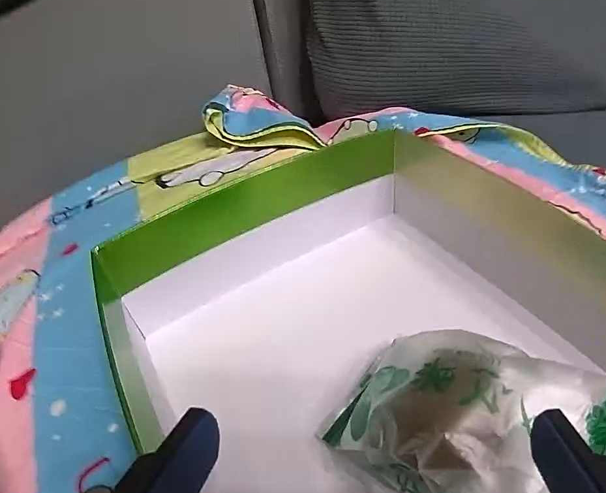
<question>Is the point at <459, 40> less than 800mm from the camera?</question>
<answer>yes</answer>
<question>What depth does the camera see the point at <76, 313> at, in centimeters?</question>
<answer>27.8cm</answer>
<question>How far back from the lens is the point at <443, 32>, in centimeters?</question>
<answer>45.3cm</answer>
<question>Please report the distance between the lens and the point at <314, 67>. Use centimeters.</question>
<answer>52.4cm</answer>
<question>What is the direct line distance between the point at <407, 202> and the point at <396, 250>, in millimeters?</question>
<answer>37mm</answer>
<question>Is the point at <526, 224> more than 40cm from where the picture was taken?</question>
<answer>no</answer>
